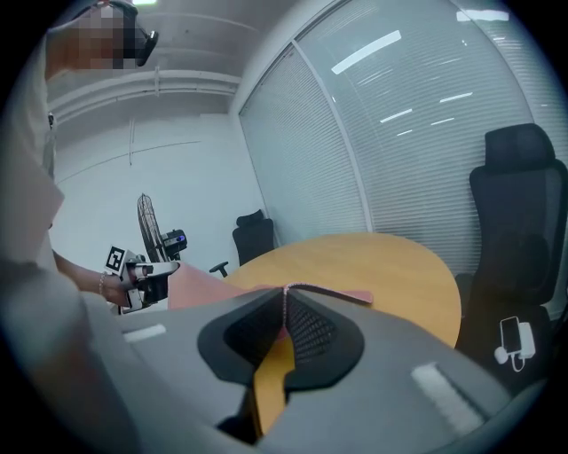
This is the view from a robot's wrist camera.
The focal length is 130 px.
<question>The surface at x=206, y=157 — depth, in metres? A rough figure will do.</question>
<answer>1.41 metres.</answer>
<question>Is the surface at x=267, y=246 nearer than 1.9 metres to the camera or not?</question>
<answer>Yes.</answer>
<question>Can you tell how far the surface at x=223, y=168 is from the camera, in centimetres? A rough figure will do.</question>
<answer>153 centimetres.</answer>
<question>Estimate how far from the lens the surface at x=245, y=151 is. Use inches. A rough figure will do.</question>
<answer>60 inches.</answer>
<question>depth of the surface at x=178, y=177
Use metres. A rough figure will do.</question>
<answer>1.23 metres.</answer>
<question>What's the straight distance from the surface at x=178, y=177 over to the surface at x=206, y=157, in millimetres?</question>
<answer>417 millimetres.</answer>
